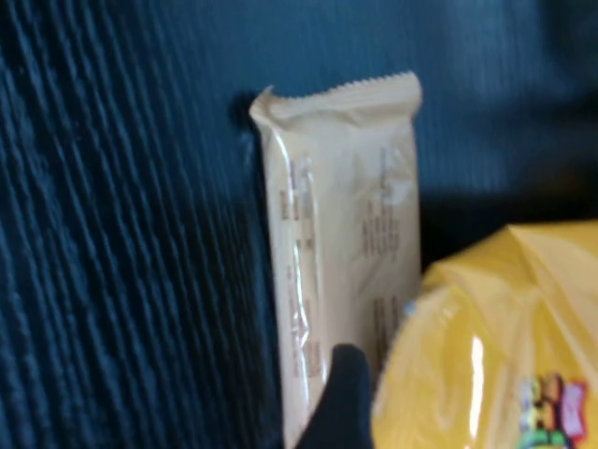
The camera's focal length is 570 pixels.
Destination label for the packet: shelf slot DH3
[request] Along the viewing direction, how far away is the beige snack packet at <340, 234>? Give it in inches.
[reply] Roughly 7.6 inches from the viewpoint.
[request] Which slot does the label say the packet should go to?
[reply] Shelf slot DH3
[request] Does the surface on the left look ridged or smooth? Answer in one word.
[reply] Ridged
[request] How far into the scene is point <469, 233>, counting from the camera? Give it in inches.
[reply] Around 9.2 inches.
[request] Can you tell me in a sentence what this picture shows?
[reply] A pale, shiny wrapped packet lies on a dark ridged surface beside a glossy yellow package with a colourful print, with a dark tip poking in from the bottom.
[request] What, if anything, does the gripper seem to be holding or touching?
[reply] A dark finger-like tip overlaps the lower part of a pale wrapper, but it isn't clear whether it is touching it.
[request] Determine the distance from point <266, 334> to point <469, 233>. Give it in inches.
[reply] ~3.7 inches
